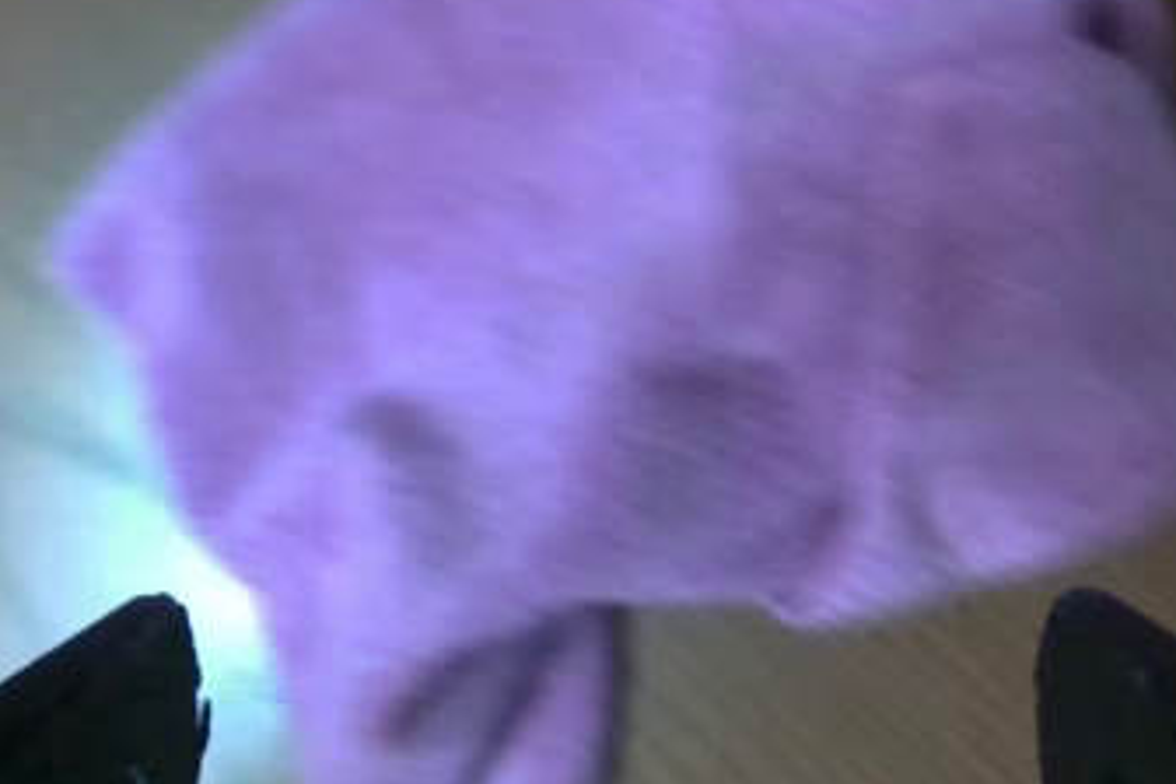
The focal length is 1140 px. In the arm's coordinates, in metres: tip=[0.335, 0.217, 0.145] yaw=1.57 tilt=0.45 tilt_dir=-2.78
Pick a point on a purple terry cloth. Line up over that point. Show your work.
Purple terry cloth: pixel (656, 264)
Spot straight below the gripper: (717, 432)
Offset right in the image: about -0.012 m
Offset up in the image: about 0.034 m
Image right, in the arm's axes = (cos(yaw), sin(yaw)) = (cos(1.57), sin(1.57)) = (0.001, 1.000)
Image up, in the arm's axes = (-sin(yaw), cos(yaw)) = (-1.000, 0.001)
Move = offset right * image right + offset up * image up = -0.012 * (0.001, 1.000) + 0.034 * (-1.000, 0.001) = (-0.034, -0.012) m
New position = tip + move = (0.335, 0.217) + (-0.034, -0.012) = (0.301, 0.205) m
Distance to move = sqrt((-0.034)^2 + (-0.012)^2) = 0.036 m
Lined up before the move (within 0.02 m)? 0.036 >= 0.02, so no
